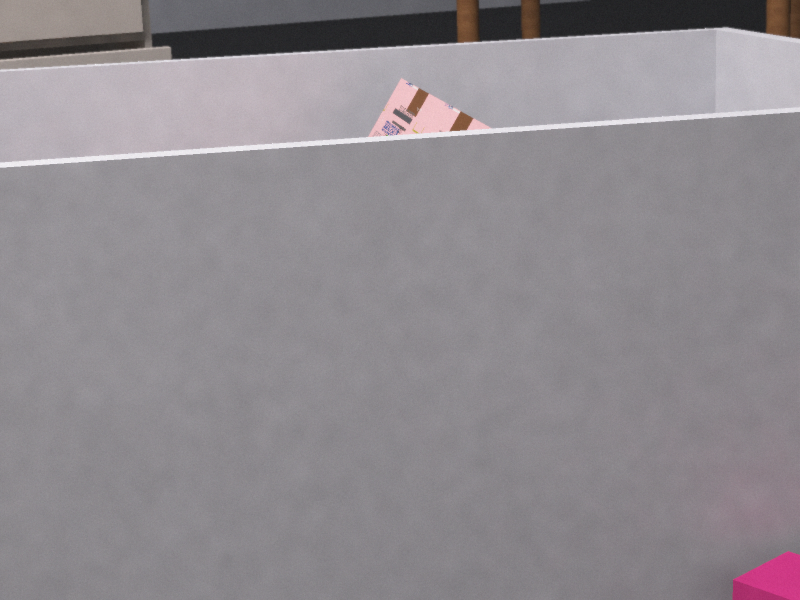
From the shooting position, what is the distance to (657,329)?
1.999ft

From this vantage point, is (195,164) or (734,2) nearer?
(195,164)

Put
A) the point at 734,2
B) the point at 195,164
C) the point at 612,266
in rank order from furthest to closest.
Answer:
the point at 734,2
the point at 612,266
the point at 195,164

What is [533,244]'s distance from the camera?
0.590 meters

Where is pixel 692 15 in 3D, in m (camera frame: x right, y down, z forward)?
(0.791, -0.769, 4.130)

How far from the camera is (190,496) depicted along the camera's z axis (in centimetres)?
58.6

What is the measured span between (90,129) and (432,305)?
1.337 feet

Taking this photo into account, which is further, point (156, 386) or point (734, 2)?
point (734, 2)

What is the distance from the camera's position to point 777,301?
61.7 cm

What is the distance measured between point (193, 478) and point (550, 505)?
0.474 ft

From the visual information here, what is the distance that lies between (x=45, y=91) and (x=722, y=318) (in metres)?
0.475

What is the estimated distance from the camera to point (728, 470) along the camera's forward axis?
63.1 cm

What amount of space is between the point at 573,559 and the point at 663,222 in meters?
0.143

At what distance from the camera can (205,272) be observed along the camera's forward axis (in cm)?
56.7

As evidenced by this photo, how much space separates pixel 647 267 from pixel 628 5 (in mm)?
4174

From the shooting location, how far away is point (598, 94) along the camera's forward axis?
0.987 meters

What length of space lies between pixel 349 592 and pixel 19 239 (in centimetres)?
19.0

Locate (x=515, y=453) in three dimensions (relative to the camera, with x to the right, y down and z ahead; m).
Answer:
(0.046, 0.061, 0.609)

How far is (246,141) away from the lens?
948 millimetres

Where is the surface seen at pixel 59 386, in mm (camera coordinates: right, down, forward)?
(-126, 32, 566)

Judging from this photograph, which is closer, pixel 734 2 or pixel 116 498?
pixel 116 498

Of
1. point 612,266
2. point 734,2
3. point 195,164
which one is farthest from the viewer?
point 734,2

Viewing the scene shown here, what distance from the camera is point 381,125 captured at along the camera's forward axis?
34.99 inches
